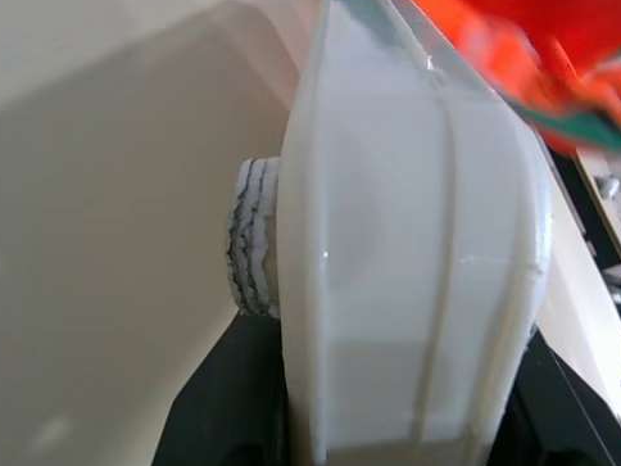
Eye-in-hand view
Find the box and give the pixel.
[408, 267]
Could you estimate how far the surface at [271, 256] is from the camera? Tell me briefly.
In this image, the depth of the surface at [271, 256] is roughly 69mm.
